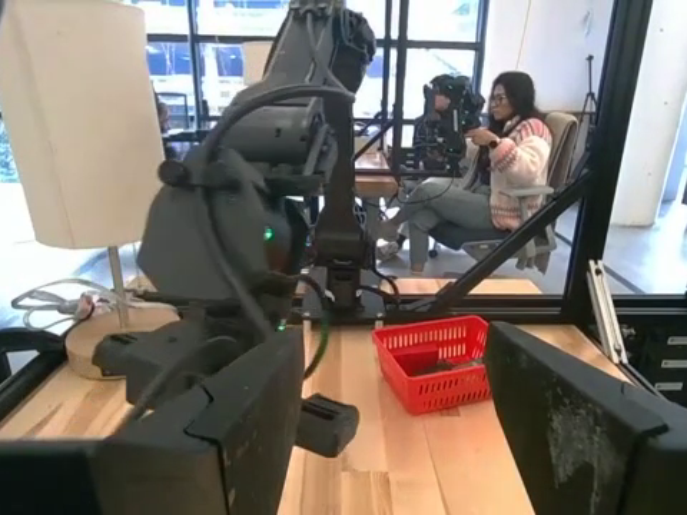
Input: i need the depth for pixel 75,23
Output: 0.443 m
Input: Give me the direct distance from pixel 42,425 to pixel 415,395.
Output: 0.393 m
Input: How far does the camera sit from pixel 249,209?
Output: 0.228 m
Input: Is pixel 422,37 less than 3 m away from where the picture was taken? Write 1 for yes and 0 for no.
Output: 0
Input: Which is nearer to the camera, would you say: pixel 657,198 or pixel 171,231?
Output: Pixel 171,231
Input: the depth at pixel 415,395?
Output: 0.494 m
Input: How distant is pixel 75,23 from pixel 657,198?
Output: 4.517 m
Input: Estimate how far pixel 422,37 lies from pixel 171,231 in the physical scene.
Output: 4.519 m
